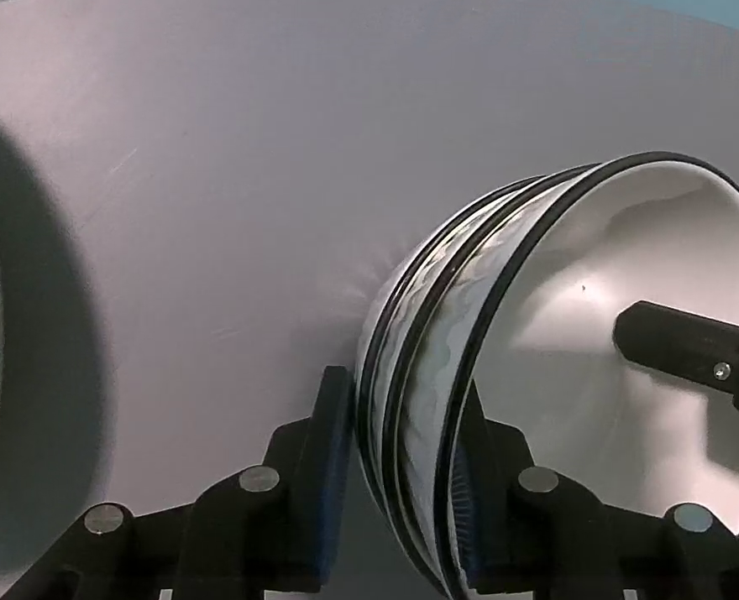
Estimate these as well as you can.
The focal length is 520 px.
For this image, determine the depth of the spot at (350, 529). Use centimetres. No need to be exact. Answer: 17cm
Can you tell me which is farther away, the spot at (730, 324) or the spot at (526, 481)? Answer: the spot at (730, 324)
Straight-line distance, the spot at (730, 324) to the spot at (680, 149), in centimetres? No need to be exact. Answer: 13cm
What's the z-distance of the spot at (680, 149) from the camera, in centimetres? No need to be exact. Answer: 20cm
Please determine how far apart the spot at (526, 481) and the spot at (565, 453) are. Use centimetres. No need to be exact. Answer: 8cm
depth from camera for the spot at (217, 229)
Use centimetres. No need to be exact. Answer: 16cm
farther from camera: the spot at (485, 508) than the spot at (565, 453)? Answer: nope
